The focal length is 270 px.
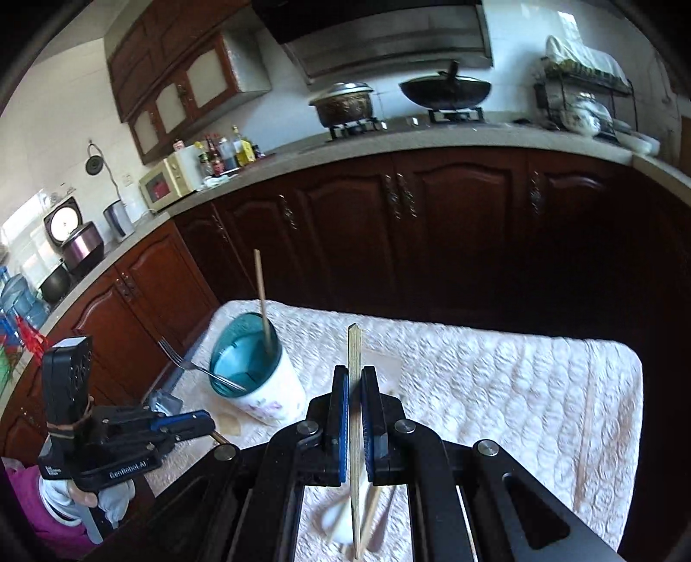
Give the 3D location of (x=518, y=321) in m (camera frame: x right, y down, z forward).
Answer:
(0.664, 0.053, 0.892)

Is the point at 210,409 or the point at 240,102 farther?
the point at 240,102

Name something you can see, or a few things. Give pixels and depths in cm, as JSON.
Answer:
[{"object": "chopstick", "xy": [355, 346], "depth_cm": 12.0}]

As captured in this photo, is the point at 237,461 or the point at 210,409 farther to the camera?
the point at 210,409

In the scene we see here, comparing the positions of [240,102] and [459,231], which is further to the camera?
[240,102]

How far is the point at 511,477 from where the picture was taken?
0.049 meters

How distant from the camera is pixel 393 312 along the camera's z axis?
3.613 feet

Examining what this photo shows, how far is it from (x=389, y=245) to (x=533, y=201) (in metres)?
0.507

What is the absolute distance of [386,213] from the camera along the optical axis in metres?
0.813

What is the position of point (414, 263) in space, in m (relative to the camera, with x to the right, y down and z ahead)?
(0.232, -0.155, 0.902)

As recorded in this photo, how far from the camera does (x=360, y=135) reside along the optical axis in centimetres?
76.8

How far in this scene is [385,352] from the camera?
0.394 m

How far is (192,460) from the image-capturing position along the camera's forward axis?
34.4 cm

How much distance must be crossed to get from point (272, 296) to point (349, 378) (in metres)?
1.259

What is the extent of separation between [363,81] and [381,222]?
783 mm

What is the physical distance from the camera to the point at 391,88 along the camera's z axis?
35.65 inches

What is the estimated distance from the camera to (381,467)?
6.4 cm

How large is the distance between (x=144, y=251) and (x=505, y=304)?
5.356 feet
